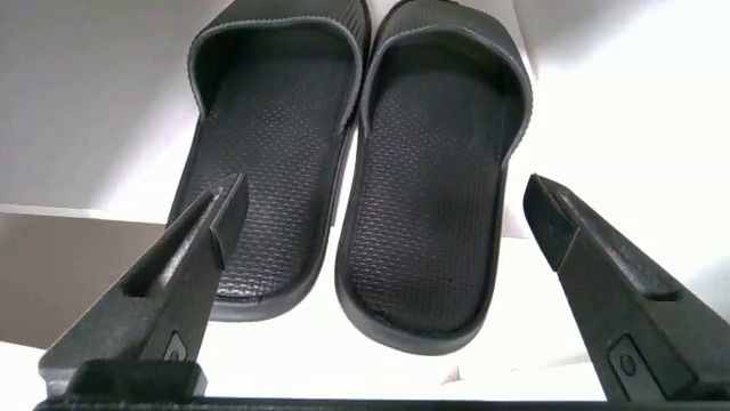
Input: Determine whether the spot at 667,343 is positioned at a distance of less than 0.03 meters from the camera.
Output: Nope
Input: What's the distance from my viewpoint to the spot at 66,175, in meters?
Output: 0.197 meters
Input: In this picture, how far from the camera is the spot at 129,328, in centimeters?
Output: 6.6 centimeters
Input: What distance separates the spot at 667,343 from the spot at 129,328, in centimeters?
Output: 9.8 centimeters
